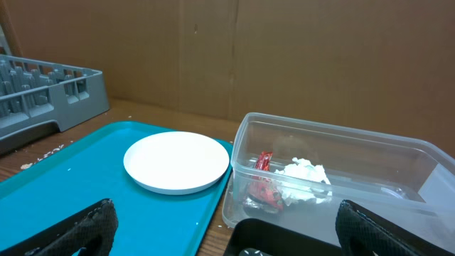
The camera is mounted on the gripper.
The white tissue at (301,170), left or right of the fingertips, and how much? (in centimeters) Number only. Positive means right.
12.3
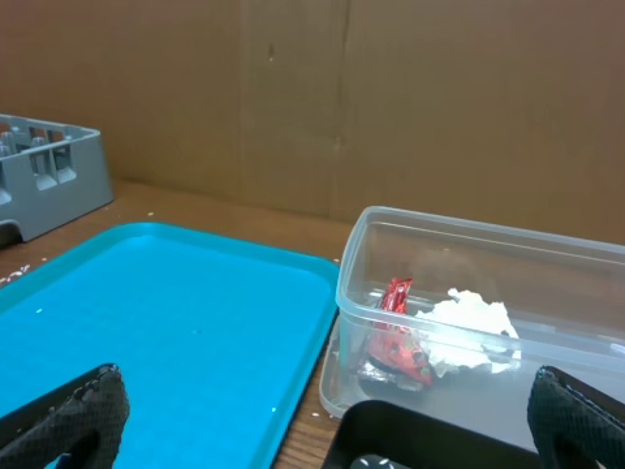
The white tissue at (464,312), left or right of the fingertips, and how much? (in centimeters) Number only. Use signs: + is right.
12.3
